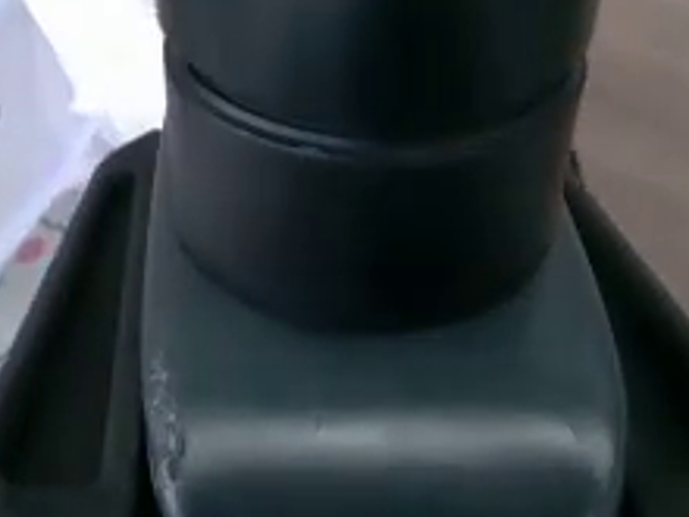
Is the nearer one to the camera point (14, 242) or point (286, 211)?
point (286, 211)

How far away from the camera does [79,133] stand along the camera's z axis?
41.7cm

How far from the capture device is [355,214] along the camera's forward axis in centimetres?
7.2

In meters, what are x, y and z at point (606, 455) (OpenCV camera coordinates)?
(0.019, 0.014, 0.076)

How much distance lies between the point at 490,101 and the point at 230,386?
1.08 inches

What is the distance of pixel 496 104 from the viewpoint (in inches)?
2.73

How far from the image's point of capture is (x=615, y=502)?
7.9 centimetres

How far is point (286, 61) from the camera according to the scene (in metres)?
0.066

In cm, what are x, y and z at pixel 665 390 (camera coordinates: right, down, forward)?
(2.8, 1.1, 9.3)

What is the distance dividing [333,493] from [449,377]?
0.040ft

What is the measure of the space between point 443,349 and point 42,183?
0.375m

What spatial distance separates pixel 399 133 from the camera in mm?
68

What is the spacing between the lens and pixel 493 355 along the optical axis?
0.079m

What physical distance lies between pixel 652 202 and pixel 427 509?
41.2 cm

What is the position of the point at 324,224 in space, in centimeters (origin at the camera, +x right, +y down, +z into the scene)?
(-0.2, -0.2, 7.3)

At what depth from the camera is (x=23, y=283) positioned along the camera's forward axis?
42.2 centimetres

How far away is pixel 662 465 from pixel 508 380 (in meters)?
0.017

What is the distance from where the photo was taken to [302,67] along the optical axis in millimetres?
66

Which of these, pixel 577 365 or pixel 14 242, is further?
pixel 14 242
